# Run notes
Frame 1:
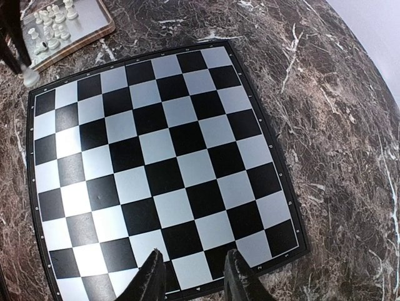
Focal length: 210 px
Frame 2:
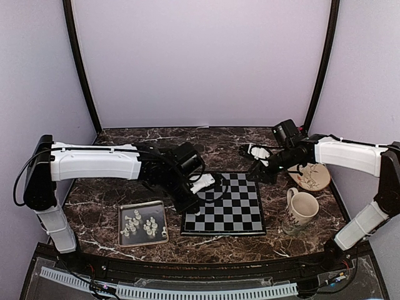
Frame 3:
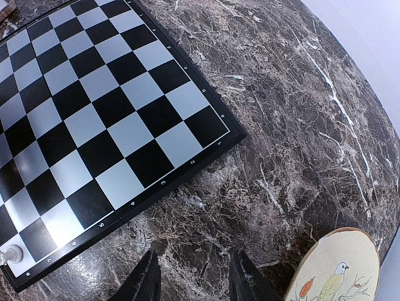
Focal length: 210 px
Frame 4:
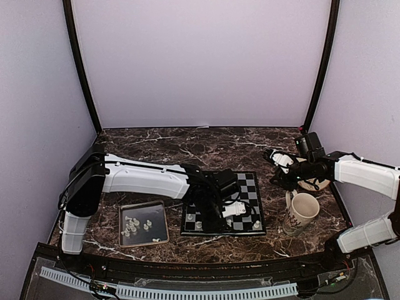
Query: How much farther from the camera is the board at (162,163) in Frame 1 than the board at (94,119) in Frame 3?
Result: 2.8 cm.
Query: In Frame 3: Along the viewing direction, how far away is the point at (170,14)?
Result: 24.6 cm.
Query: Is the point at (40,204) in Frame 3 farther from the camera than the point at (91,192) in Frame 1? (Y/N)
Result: N.
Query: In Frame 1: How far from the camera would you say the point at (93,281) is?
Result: 16.9 cm.
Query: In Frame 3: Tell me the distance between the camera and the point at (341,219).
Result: 23.0 cm.
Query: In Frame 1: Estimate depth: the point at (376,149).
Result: 25.1 cm.
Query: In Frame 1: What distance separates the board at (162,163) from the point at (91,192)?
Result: 7.8 cm.
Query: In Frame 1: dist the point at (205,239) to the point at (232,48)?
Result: 23.1 cm.
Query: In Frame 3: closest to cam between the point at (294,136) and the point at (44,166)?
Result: The point at (44,166).
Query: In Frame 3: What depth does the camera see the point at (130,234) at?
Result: 18.0 cm.
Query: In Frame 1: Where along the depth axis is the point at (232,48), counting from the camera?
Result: 25.6 cm.
